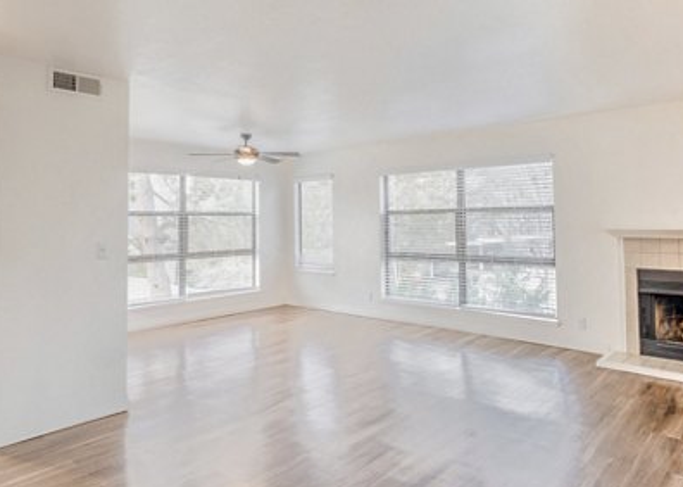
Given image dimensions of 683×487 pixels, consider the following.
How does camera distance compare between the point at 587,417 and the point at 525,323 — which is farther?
the point at 525,323

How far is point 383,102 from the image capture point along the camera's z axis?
182 inches

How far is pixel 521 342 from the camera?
19.2ft

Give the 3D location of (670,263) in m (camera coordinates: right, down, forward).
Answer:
(3.22, 0.18, 4.85)

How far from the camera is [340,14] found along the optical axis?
2.60 metres

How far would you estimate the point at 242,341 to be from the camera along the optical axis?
6040 millimetres

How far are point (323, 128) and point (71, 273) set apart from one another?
3308 millimetres

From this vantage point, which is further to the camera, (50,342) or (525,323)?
(525,323)

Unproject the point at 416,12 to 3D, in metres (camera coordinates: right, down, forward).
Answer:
(0.41, -1.27, 2.60)

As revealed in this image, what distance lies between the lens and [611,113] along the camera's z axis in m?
5.11

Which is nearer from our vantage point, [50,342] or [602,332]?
[50,342]

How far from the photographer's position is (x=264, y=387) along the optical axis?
14.4 ft

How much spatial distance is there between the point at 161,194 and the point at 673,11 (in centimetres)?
623

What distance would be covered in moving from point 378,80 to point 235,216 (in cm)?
459

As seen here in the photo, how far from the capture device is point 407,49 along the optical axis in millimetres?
3161

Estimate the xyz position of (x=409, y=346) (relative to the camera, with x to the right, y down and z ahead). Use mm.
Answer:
(782, 1153, 5749)

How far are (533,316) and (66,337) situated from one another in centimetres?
480

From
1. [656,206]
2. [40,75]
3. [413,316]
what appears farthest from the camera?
[413,316]

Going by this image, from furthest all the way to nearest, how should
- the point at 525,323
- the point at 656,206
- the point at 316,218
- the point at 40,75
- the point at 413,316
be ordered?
the point at 316,218 → the point at 413,316 → the point at 525,323 → the point at 656,206 → the point at 40,75

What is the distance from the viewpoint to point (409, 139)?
265 inches

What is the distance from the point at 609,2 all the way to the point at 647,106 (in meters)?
2.87

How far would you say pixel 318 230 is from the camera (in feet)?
27.1

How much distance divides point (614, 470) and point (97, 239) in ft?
12.2
